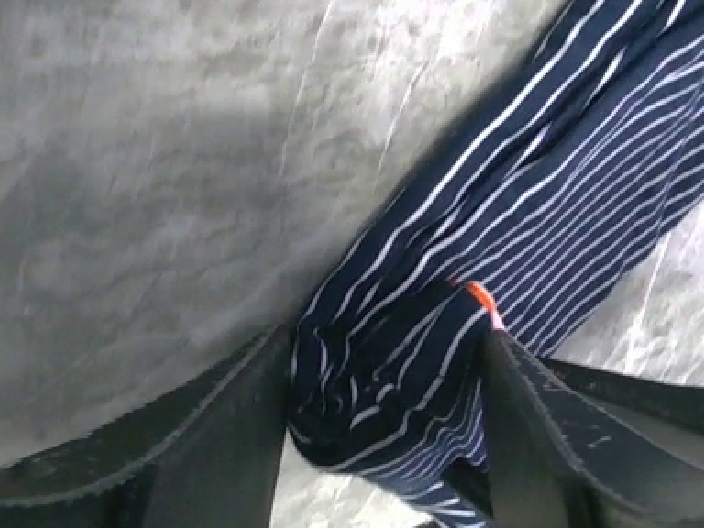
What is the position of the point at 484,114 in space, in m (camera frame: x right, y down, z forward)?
(0.029, -0.032, 0.152)

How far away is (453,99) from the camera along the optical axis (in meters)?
0.148

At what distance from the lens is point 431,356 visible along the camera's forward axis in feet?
0.492

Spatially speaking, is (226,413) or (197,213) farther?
(197,213)

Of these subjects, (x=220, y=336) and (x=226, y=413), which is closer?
(x=226, y=413)

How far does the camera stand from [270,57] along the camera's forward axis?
4.74 inches

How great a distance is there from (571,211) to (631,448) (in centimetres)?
10.2

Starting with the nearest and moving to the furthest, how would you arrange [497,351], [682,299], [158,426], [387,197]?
[158,426], [497,351], [387,197], [682,299]

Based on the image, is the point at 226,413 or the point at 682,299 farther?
the point at 682,299

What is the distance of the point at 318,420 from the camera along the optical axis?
0.148 metres

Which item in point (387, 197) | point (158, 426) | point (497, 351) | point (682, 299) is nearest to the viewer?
point (158, 426)

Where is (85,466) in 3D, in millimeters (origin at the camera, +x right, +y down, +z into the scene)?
(-28, 21, 78)

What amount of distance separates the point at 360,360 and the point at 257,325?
0.023 m

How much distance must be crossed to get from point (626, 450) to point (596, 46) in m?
0.102

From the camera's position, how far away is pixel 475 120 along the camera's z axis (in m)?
0.152

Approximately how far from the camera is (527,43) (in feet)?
0.500

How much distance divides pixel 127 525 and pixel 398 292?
0.097m

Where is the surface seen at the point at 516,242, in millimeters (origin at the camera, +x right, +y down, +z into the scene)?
(40, -5, 170)

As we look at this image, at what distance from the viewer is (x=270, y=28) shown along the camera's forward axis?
11.8 centimetres

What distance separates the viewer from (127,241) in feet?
0.403

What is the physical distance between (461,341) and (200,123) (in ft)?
0.226

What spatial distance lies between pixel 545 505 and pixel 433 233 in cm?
8.8

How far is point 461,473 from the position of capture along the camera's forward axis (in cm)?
16.6
